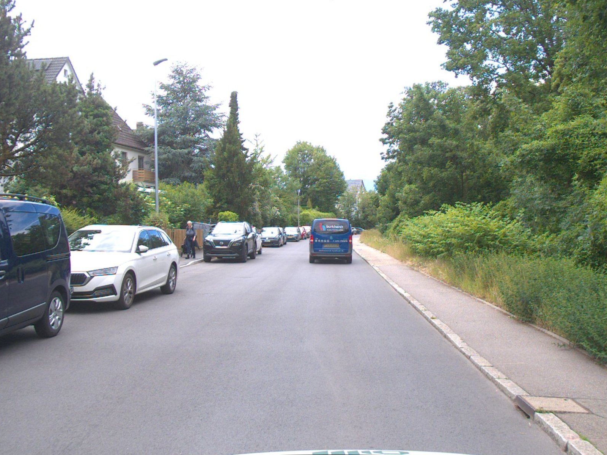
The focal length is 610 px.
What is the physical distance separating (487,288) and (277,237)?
33.6m

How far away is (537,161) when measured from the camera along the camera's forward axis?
16930mm

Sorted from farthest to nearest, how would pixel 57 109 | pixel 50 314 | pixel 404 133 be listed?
pixel 404 133, pixel 57 109, pixel 50 314

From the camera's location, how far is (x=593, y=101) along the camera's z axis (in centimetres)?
1655

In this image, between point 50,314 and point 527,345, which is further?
point 50,314

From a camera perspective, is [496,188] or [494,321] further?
[496,188]

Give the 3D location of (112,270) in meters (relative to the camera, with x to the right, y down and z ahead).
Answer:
(-3.35, 0.72, 10.93)

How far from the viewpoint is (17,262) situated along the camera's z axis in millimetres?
7314

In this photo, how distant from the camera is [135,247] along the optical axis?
11948 millimetres

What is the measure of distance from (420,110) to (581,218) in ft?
78.3

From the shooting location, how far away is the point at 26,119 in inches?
598

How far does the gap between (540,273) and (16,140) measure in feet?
37.9

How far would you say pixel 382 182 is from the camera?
69626 mm

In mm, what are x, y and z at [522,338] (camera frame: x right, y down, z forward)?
(2929, 1420, 8101)

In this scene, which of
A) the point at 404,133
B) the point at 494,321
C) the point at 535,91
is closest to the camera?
the point at 494,321

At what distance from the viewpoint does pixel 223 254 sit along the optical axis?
26.2 metres

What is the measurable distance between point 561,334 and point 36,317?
6.78m

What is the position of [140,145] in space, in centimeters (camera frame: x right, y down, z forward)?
(-1627, -781, 6197)

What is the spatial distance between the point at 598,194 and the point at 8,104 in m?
13.5

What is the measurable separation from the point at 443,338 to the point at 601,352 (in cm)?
256

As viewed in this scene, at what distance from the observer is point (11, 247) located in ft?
23.9

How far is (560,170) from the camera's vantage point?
1603cm

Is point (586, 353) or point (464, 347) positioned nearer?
point (586, 353)
